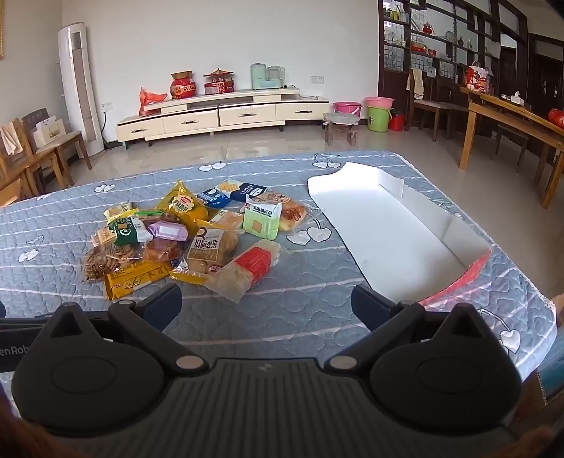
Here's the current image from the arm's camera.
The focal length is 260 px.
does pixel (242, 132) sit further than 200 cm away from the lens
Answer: yes
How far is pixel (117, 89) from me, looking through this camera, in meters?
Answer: 2.378 m
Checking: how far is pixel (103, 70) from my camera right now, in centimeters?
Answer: 221.1 cm
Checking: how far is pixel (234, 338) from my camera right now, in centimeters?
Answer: 25.1 cm
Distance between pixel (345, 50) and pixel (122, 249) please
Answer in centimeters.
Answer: 303.0 cm
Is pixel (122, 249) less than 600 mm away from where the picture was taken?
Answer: yes
